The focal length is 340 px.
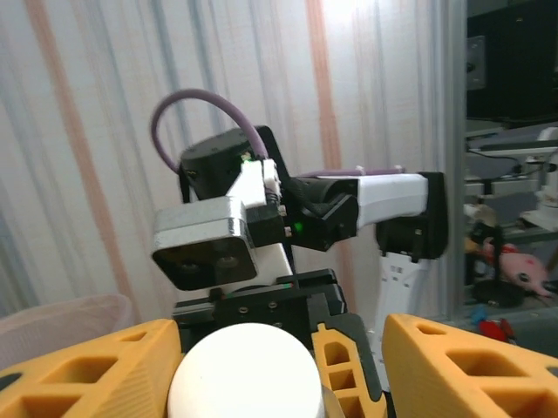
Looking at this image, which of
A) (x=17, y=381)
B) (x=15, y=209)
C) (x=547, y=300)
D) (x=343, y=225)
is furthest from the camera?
(x=547, y=300)

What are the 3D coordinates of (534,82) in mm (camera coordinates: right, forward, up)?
(556, 721, 267)

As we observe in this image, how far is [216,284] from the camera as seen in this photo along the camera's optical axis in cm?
17.3

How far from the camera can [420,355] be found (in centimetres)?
7.0

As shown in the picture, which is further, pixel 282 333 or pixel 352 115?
pixel 352 115

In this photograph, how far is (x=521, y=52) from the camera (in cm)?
71.4

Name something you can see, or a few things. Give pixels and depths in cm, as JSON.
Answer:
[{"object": "cap", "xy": [240, 374], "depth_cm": 8.7}]

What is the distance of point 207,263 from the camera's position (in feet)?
0.511

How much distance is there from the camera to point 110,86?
68.1cm

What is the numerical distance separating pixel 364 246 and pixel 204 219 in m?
0.685

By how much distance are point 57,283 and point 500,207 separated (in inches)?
53.80

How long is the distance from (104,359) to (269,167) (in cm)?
12.2

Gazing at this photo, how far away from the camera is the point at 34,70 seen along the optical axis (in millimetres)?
670

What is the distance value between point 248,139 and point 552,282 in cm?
100.1

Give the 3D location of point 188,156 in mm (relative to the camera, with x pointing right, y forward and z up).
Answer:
(-60, 234, 35)

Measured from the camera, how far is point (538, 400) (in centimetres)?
5.8

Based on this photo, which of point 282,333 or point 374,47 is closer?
point 282,333

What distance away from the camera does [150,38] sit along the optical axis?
657 mm
